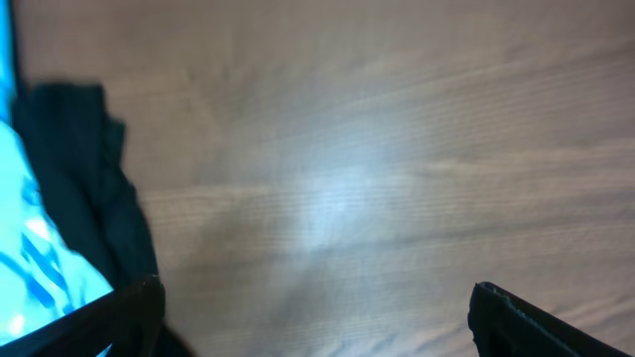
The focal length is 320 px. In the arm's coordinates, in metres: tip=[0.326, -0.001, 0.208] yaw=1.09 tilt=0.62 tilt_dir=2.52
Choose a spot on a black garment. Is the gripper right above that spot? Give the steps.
Black garment: pixel (69, 132)
Spot straight below the gripper: (295, 249)
Error right in the picture ≈ -0.204 m
Error up in the picture ≈ 0.103 m
Picture right, in the arm's axes = (cos(yaw), sin(yaw)) = (cos(1.09), sin(1.09)) = (0.462, 0.887)
Picture up, in the arm's axes = (-sin(yaw), cos(yaw)) = (-0.887, 0.462)
Move = error right · picture right + error up · picture up = -0.204 · (0.462, 0.887) + 0.103 · (-0.887, 0.462) = (-0.186, -0.133) m
Goal = tip + move = (0.326, -0.001) + (-0.186, -0.133) = (0.140, -0.134) m
Distance to move = √((-0.186)² + (-0.133)²) = 0.229 m
Lined up (within 0.02 m)? 0.229 ≥ 0.02, so no
